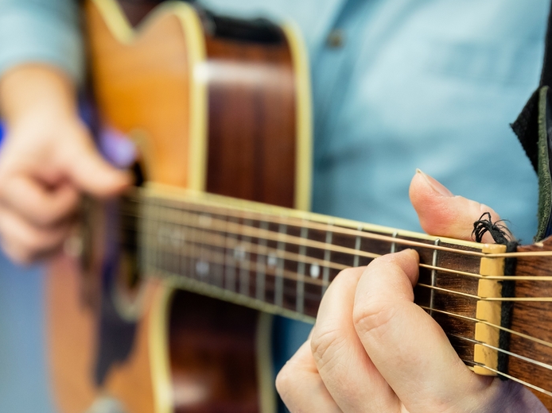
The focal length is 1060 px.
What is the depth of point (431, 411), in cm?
35.6
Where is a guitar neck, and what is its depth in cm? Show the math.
Pixel: (299, 257)
Edge pixels: (136, 229), (496, 283)
Size in pixels = sqrt((496 - 136)^2 + (283 - 229)^2) = 364 px
Actual size ≈ 16.6 cm
Distance = focal length * actual size / size in pixels = 1060 * 16.6 / 364 = 48.3 cm
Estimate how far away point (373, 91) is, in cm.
57.2
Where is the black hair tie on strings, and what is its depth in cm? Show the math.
Pixel: (507, 284)
Edge pixels: (488, 212), (505, 378)
Size in pixels = sqrt((505 - 488)^2 + (378 - 212)^2) = 167 px
Actual size ≈ 5.5 cm
Distance = focal length * actual size / size in pixels = 1060 * 5.5 / 167 = 34.9 cm
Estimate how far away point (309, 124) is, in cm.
60.6
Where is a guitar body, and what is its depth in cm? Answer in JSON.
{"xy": [194, 148], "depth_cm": 61.9}
